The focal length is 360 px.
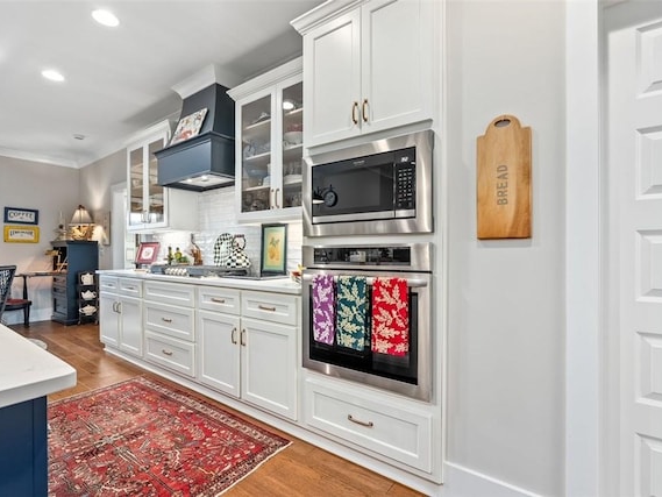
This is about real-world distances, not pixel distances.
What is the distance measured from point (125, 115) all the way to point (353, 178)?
11.4 feet

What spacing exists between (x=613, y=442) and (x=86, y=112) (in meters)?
5.15

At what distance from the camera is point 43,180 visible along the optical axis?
18.9 ft

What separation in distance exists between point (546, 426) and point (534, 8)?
1.68 m

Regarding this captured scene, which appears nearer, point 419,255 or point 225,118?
point 419,255

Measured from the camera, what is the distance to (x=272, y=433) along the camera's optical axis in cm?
221

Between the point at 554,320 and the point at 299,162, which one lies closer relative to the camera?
the point at 554,320

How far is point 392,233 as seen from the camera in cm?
175

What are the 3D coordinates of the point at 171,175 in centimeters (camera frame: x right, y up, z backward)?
(-151, 70, -343)

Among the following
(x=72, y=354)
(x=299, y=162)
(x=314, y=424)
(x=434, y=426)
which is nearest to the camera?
(x=434, y=426)

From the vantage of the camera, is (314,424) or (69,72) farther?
(69,72)

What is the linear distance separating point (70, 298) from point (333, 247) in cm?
506

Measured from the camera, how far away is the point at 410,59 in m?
1.71

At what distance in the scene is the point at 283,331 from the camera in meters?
2.17

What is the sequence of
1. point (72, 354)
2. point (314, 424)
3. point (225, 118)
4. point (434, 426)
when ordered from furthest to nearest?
1. point (72, 354)
2. point (225, 118)
3. point (314, 424)
4. point (434, 426)

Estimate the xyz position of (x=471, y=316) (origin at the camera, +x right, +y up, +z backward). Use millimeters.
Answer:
(626, -300, -1602)

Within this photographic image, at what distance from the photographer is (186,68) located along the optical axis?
120 inches

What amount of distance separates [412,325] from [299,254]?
143 cm

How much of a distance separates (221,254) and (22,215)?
165 inches

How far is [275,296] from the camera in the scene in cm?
222

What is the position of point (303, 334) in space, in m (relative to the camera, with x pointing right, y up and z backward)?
(-0.16, -0.49, -2.06)

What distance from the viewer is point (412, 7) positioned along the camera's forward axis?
5.56ft

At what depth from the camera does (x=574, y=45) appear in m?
1.37
